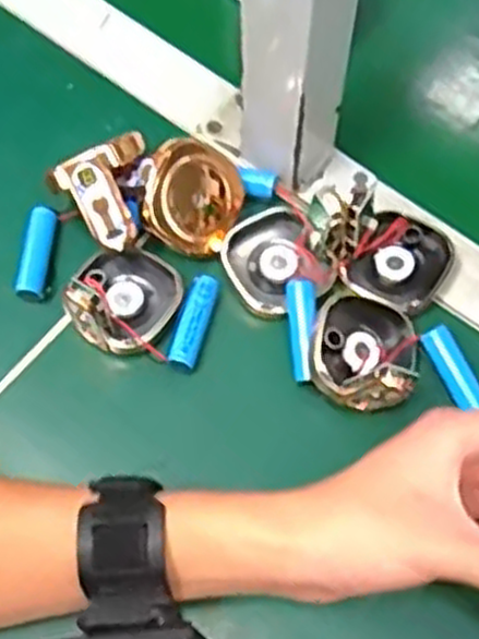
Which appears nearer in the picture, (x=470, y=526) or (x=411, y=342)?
(x=470, y=526)

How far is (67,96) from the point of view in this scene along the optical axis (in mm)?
498

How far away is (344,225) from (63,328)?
152 mm

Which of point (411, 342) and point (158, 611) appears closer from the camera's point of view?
point (158, 611)

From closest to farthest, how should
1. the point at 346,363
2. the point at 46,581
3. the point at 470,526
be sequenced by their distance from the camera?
the point at 470,526
the point at 46,581
the point at 346,363

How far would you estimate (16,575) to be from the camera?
0.327m

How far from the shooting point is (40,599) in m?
0.333

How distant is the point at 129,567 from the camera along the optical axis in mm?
314

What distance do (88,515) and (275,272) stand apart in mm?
172

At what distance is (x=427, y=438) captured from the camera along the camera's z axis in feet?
1.073

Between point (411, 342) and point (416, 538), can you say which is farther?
point (411, 342)

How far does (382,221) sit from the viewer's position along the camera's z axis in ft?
1.419

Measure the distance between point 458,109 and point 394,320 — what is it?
1.140 ft

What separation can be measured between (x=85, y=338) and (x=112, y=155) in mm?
91

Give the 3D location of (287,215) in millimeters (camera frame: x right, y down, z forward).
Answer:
(25, -54, 436)

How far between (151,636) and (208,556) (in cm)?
3.9

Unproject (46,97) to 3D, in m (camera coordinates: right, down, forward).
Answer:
(-0.114, -0.129, 0.499)

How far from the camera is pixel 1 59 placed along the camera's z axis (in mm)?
505

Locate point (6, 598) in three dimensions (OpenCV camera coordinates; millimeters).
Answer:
(-97, 116, 328)

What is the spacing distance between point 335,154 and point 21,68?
19.6 centimetres

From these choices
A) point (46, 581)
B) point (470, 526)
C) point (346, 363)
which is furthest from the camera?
point (346, 363)

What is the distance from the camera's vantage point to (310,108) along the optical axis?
1.350ft

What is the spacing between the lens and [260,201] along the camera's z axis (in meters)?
0.448
